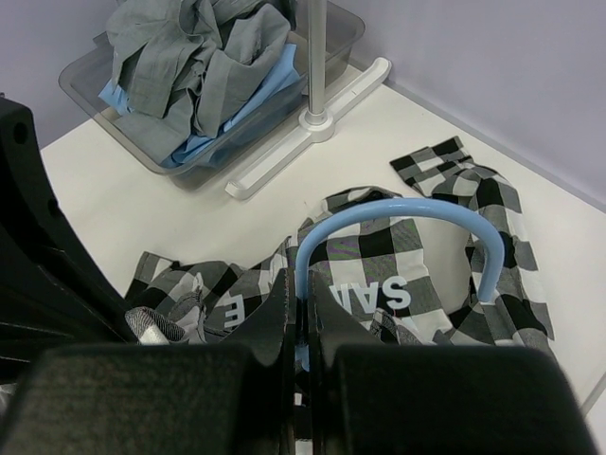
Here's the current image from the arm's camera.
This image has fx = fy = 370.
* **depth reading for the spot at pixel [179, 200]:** 0.556 meters
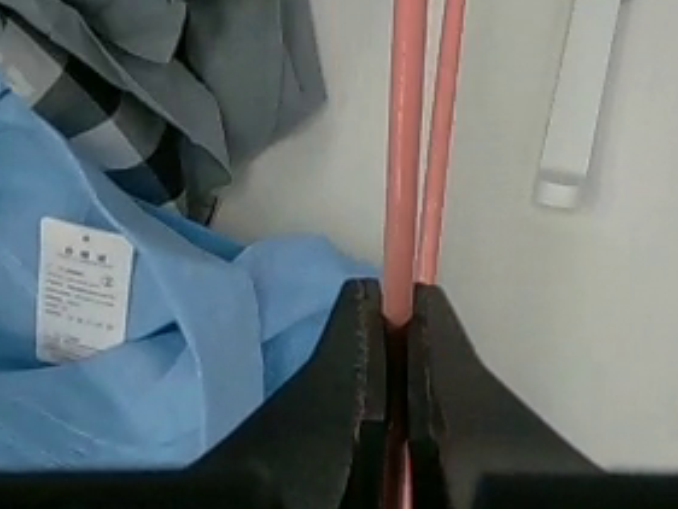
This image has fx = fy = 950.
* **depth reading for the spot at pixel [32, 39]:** 0.415 meters
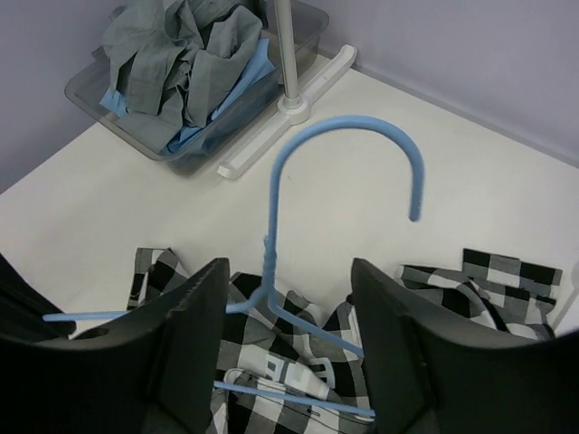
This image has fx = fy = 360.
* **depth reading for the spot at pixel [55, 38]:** 0.599 meters
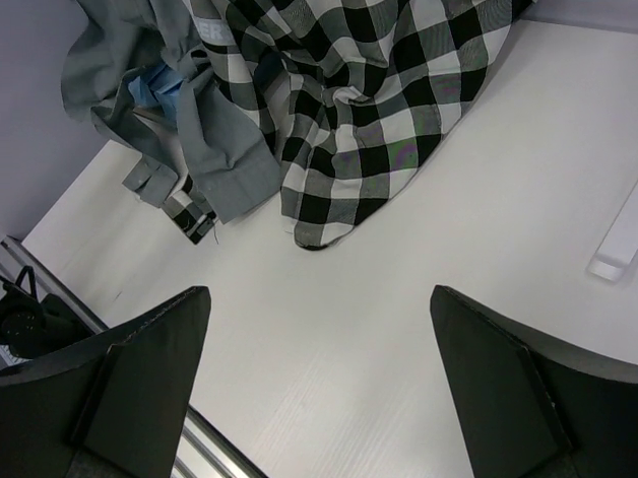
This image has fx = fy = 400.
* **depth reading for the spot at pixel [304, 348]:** 0.469 meters
